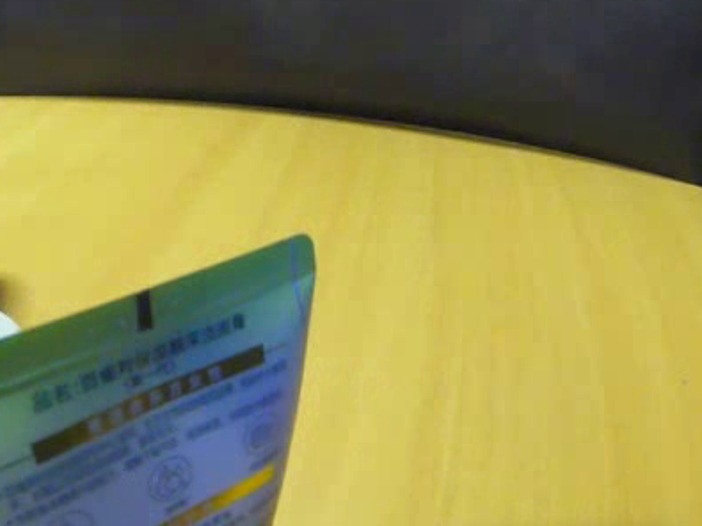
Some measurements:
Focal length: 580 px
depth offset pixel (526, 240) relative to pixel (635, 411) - 15.1cm
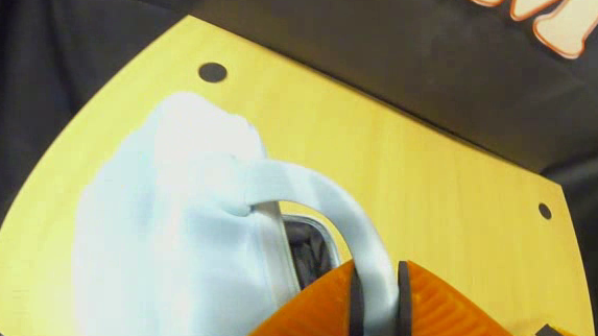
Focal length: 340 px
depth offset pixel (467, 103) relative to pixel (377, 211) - 9.7cm
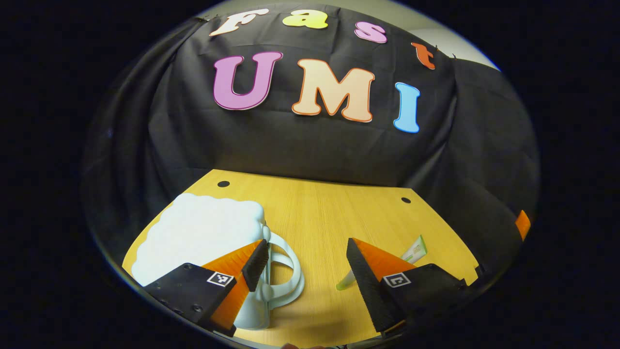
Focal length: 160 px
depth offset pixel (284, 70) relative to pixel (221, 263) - 39.2cm
